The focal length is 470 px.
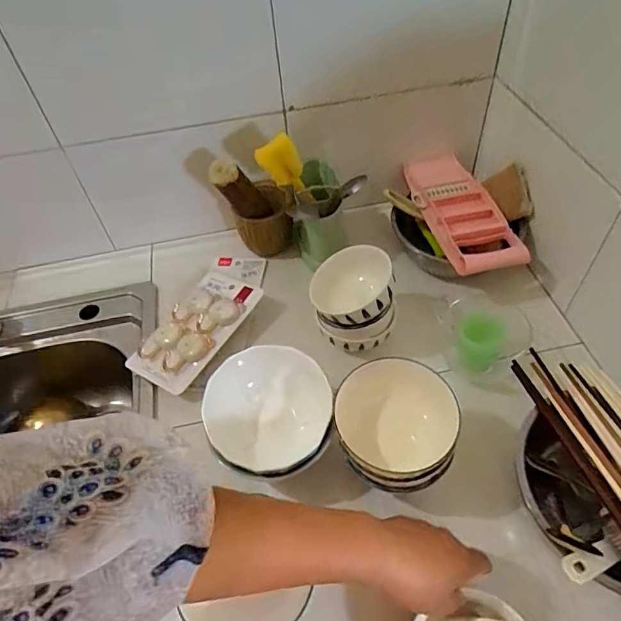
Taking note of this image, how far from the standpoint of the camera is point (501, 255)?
2.124 ft

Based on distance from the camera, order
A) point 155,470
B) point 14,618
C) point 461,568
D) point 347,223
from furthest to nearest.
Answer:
1. point 347,223
2. point 461,568
3. point 155,470
4. point 14,618

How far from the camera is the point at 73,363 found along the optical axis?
0.753 metres

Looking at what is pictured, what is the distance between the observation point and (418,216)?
2.507 ft

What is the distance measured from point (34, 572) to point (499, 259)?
1.988 ft

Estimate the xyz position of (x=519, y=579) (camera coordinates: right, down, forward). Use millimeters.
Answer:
(213, 275, 484)

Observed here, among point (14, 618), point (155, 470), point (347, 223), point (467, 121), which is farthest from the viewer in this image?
point (347, 223)

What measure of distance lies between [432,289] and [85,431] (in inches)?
21.75

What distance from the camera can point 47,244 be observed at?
0.791 m

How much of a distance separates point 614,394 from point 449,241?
28.0 centimetres

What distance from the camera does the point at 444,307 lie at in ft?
2.047

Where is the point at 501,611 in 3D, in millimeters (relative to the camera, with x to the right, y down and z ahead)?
(169, 265, 419)

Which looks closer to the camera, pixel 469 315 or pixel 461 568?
pixel 461 568

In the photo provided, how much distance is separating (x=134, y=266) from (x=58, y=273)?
13.2 cm

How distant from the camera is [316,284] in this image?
0.649 meters

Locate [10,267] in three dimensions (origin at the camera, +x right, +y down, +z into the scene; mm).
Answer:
(-518, -75, 819)

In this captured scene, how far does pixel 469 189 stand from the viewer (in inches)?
29.48

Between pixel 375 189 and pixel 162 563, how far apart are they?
696 millimetres

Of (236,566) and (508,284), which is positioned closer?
(236,566)

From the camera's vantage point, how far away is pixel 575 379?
53.3cm

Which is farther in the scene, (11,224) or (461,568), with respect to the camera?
(11,224)

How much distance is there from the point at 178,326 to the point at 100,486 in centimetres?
40.2

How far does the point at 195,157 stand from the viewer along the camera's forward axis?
2.385 feet
